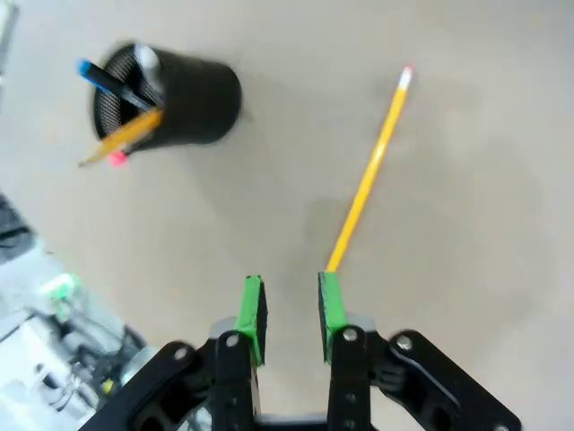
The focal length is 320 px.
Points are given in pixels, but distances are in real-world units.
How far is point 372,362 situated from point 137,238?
327 mm

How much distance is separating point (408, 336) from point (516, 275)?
0.190 metres

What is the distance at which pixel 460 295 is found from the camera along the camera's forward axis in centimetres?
24.1

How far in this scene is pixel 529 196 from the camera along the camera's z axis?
0.201 metres

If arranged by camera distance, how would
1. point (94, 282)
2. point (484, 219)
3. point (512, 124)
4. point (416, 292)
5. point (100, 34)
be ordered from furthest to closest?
point (94, 282)
point (100, 34)
point (416, 292)
point (484, 219)
point (512, 124)

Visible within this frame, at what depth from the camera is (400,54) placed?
0.695 ft

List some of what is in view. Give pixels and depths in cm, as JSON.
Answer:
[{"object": "holder", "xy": [179, 95], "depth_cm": 19.0}, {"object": "pencil", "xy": [369, 176], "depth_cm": 23.8}]

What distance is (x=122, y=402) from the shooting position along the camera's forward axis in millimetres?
73

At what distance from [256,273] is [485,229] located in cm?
20.6

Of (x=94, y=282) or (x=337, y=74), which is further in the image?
(x=94, y=282)

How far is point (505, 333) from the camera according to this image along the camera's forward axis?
233 mm

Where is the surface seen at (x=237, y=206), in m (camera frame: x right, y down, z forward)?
(-0.046, -0.016, 0.293)

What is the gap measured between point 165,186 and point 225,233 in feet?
0.270

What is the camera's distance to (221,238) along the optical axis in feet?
1.012

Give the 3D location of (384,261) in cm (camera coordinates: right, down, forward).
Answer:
(7.9, 3.1, 25.8)

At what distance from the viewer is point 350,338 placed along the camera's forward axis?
0.102m

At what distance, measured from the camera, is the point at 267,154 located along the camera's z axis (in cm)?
27.0

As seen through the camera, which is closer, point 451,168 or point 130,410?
point 130,410
